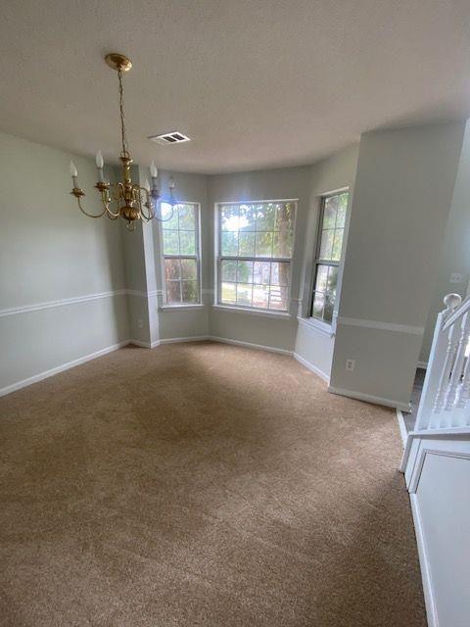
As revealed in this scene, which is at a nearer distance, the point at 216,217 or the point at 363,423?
the point at 363,423

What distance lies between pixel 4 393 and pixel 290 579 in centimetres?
298

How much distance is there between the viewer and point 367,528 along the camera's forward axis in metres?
1.46

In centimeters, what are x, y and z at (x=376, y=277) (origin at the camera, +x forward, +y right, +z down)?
(247, 131, -33)

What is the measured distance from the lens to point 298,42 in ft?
4.21

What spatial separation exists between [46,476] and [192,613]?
1.25 meters

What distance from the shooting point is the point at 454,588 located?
0.96 m

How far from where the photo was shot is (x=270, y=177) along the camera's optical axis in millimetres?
3432

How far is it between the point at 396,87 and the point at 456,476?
214cm

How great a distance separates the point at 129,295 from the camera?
155 inches

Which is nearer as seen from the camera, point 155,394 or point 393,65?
point 393,65

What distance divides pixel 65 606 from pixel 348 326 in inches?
104

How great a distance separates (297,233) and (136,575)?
3388 millimetres

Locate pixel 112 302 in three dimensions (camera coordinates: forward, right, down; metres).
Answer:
(3.75, -1.73, -0.16)

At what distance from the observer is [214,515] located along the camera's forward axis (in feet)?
4.97

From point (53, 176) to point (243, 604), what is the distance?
3.78 meters

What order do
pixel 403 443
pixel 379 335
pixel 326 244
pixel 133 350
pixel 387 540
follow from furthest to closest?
pixel 133 350 → pixel 326 244 → pixel 379 335 → pixel 403 443 → pixel 387 540

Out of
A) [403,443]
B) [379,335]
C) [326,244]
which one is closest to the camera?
[403,443]

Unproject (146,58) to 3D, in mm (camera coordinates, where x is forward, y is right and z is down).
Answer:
(1402, -467, -1345)

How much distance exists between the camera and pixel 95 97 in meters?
1.77

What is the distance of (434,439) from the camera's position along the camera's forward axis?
1.42 meters

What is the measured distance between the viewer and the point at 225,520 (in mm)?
1488

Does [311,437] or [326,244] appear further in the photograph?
[326,244]
